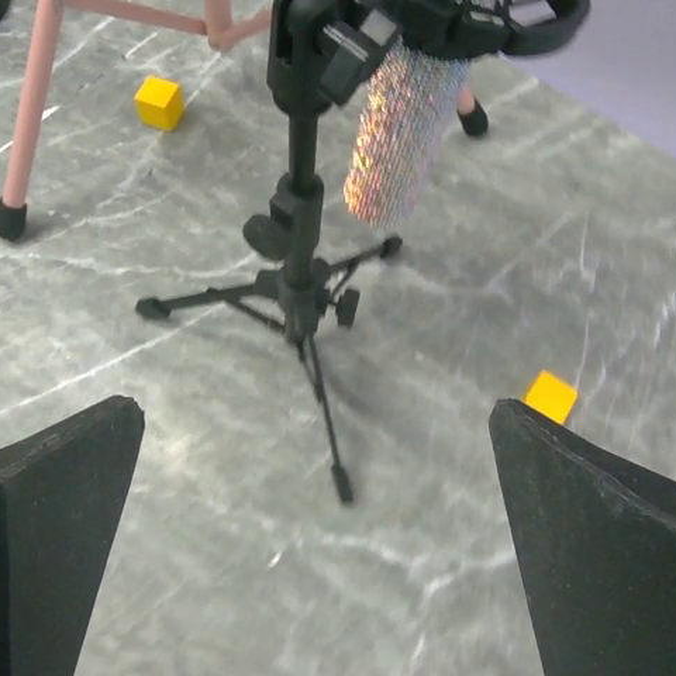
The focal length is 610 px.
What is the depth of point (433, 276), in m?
0.425
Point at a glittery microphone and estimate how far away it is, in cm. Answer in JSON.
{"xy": [417, 80], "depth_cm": 24.1}
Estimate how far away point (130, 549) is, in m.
0.340
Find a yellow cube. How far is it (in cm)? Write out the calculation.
Position in the image: (159, 95)
Endpoints: (135, 95), (182, 111)
Span in pixels = √((182 - 135)² + (111 - 95)²) = 50 px
True span ≈ 3.4 cm
Distance from the camera = focal length · true span / span in pixels = 610 · 3.4 / 50 = 41.5 cm
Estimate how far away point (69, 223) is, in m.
0.423
